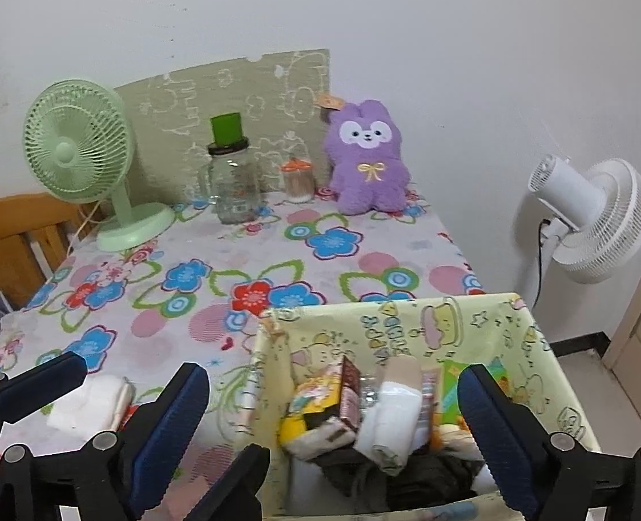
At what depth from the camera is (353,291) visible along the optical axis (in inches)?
16.49

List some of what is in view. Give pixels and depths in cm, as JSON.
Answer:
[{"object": "purple plush bunny", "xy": [370, 162], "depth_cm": 56.9}, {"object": "rolled white cloth", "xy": [392, 413], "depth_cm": 20.4}, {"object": "green desk fan", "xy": [79, 151], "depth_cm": 43.0}, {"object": "folded white cloth", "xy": [93, 405], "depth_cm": 26.5}, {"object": "white standing fan", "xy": [595, 219], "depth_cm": 54.1}, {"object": "small toothpick jar", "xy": [298, 179], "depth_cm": 63.0}]

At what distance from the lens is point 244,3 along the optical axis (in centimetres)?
51.8

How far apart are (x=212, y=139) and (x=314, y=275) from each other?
40.1 centimetres

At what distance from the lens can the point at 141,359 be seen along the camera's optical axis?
0.347m

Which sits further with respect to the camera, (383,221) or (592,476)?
(383,221)

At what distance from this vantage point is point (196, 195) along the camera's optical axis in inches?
28.56

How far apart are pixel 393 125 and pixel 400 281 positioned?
32.3 centimetres

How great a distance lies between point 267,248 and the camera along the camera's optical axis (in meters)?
0.523

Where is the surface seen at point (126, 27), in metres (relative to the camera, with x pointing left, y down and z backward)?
(0.394, -0.472, -0.513)

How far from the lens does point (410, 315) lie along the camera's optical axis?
0.246 meters

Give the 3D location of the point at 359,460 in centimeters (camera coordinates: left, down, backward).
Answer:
(-2.5, 13.1, -20.5)

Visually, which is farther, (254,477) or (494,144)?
(494,144)

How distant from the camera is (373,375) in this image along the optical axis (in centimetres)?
26.7

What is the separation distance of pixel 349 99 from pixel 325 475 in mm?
626

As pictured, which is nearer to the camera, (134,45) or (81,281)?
(81,281)

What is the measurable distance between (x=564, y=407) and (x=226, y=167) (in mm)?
549

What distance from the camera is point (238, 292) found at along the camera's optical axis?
1.430ft
